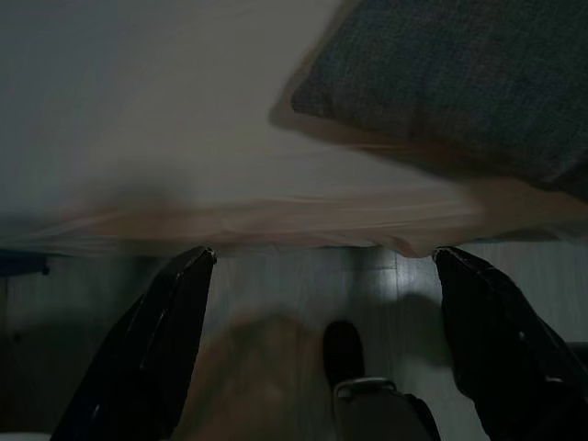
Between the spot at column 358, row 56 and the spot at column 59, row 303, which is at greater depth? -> spot at column 59, row 303
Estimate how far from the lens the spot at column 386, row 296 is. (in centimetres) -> 83.2
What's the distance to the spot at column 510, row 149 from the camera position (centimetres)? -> 17.5
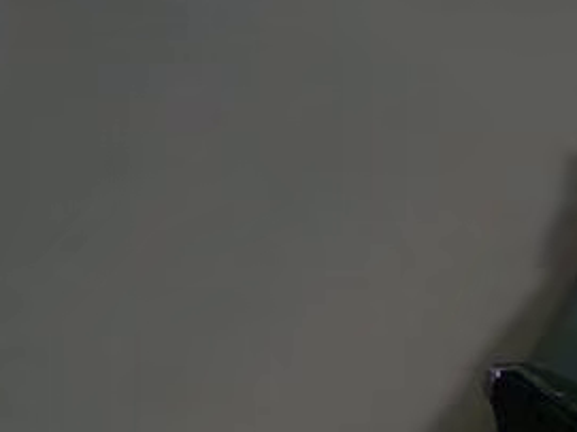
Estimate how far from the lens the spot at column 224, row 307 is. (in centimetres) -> 48.9
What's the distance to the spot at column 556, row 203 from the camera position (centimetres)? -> 52.9
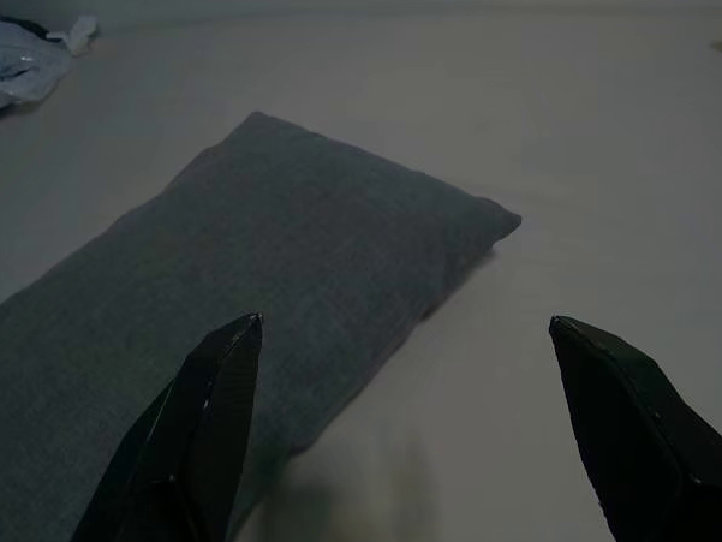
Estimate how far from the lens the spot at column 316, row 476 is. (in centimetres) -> 32.1
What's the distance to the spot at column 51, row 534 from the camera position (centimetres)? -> 21.5
